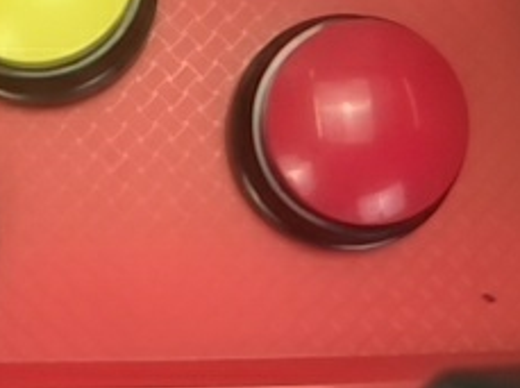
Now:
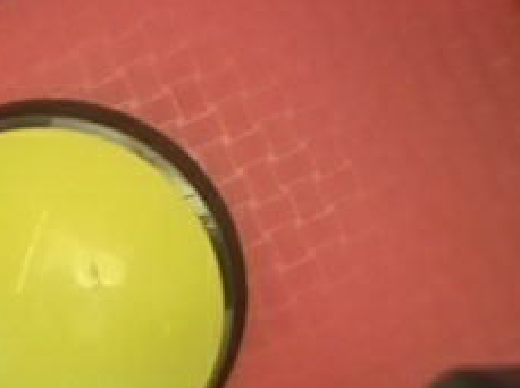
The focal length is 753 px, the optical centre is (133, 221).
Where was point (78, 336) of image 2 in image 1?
out of view
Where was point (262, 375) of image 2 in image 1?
out of view
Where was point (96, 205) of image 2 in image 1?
out of view
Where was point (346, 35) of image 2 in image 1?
out of view
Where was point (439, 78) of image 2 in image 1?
out of view
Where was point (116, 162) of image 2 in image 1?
out of view
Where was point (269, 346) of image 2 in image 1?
out of view
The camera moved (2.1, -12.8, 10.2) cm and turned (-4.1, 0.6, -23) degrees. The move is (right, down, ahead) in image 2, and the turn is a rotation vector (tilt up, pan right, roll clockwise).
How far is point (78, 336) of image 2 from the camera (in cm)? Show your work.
Match in image 1: out of view, so can't triangulate
Estimated depth ≈ 13.9 cm
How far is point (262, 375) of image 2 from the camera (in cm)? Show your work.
Match in image 1: out of view, so can't triangulate
Estimated depth ≈ 17.8 cm
